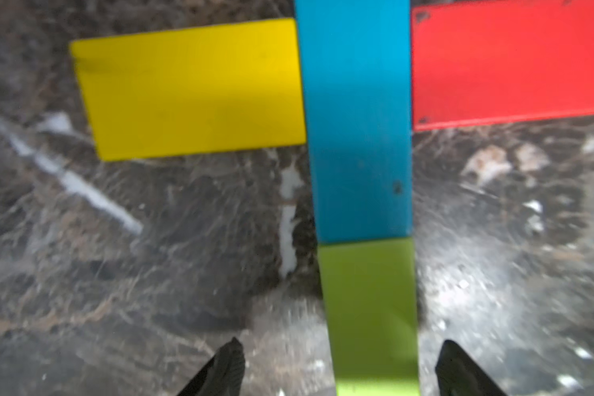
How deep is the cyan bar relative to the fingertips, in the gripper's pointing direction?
1.4 centimeters
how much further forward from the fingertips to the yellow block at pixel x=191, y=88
1.6 centimeters
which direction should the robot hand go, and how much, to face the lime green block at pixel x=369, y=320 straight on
1.1 centimeters to the right and 1.5 centimeters up
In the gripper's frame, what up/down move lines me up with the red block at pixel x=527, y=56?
8.8 centimeters up
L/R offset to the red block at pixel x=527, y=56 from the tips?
5.1 centimeters to the right
